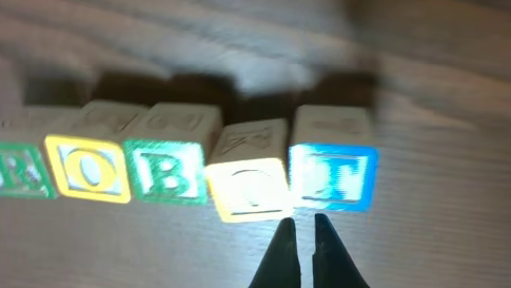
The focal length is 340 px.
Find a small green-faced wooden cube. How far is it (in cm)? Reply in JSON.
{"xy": [4, 149], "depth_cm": 13.1}
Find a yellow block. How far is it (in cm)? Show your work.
Position in the image: (85, 159)
Opposite edges: (51, 164), (126, 173)
Apparent size = √((126 - 51)² + (173 - 164)²) = 76 px
Physical size ≈ 3.0 cm
Distance = focal length × physical size / apparent size = 340 × 3.0 / 76 = 13.4 cm
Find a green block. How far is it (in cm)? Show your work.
Position in the image: (165, 162)
Opposite edges: (129, 171), (203, 171)
Apparent size = 203 - 129 = 74 px
Physical size ≈ 3.0 cm
Distance = focal length × physical size / apparent size = 340 × 3.0 / 74 = 13.8 cm
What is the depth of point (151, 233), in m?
0.192
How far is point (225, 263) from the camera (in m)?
0.199
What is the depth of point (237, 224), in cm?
18.3
